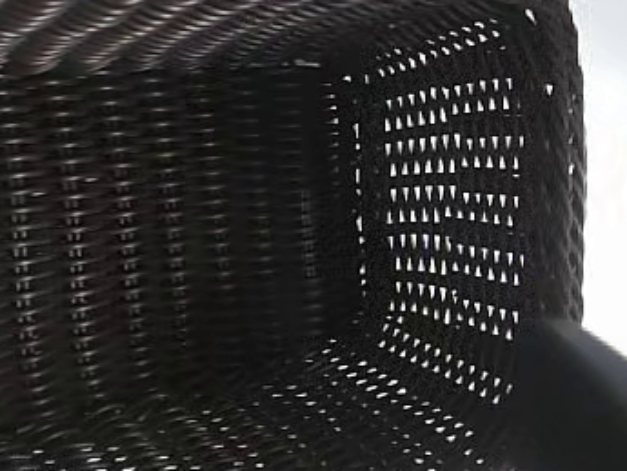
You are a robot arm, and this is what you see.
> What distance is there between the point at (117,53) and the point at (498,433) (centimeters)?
17.7 centimeters
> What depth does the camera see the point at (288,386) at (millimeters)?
344 millimeters
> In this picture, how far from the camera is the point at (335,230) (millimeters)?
376 millimeters
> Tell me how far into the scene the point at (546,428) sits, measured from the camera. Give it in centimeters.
12.0 centimeters
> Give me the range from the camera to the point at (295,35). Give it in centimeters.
30.3 centimeters
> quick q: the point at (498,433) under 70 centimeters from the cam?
yes
